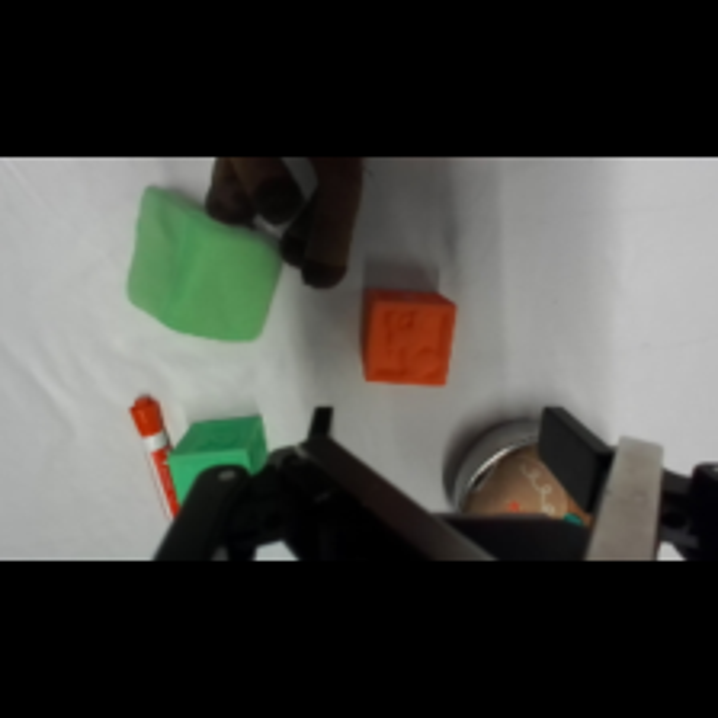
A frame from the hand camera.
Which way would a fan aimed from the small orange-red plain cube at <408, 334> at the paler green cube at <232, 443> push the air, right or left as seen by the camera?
left
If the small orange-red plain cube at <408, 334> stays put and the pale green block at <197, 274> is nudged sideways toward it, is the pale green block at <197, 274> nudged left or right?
right
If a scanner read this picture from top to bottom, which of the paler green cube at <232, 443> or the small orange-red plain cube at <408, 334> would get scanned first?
the small orange-red plain cube
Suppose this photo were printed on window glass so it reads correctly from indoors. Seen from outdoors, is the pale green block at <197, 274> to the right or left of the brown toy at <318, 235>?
right
